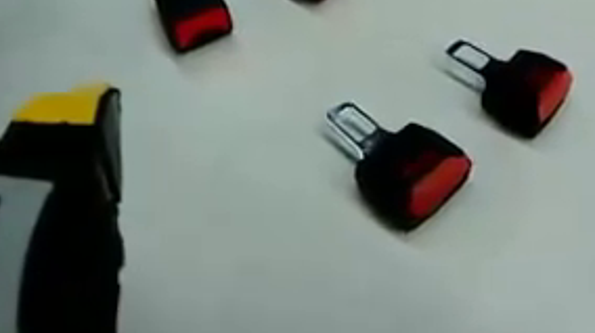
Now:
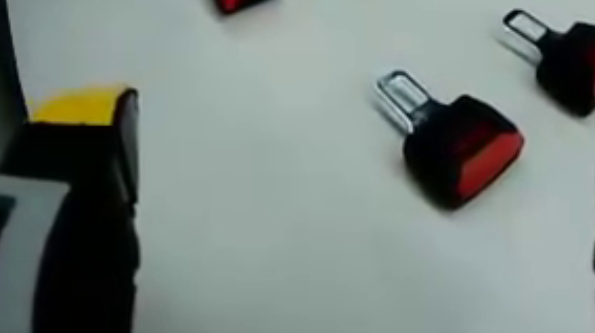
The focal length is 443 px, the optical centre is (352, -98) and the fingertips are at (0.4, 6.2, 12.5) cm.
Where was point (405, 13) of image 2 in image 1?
[352, 48]
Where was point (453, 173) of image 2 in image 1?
[405, 196]
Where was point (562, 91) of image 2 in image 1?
[507, 115]
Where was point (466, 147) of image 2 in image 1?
[415, 171]
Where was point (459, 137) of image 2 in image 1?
[409, 162]
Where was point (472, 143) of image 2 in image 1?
[421, 167]
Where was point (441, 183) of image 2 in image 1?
[393, 206]
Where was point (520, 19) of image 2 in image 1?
[464, 50]
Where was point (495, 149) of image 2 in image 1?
[444, 173]
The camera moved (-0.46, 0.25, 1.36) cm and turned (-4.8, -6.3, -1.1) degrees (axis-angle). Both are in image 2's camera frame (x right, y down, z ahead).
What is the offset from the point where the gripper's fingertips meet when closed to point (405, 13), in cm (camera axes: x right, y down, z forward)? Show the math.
In image 1: (352, 48)
Lens distortion: small
With the camera's turn undone = (352, 48) rotated by (4.8, 6.3, 1.1) degrees = (398, 9)
Disparity in x = 398 − 405 = -7 px, too small to triangulate
Estimated depth ≈ 29.7 cm
Right of the camera ≈ 3.7 cm
Down from the camera ≈ 7.7 cm
From the fingertips = (right, down, depth) − fingertips = (3.7, 7.7, 29.7) − (0.4, 6.2, 12.5) = (3.3, 1.5, 17.2) cm
Would the fingertips close on that exact spot? no
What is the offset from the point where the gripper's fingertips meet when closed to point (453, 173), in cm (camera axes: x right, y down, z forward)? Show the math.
In image 1: (405, 196)
Lens distortion: too large to triangulate
Estimated depth ≈ 17.0 cm
Right of the camera ≈ 4.6 cm
Down from the camera ≈ 12.3 cm
From the fingertips = (right, down, depth) − fingertips = (4.6, 12.3, 17.0) − (0.4, 6.2, 12.5) = (4.2, 6.1, 4.5) cm
Would the fingertips close on that exact spot? no
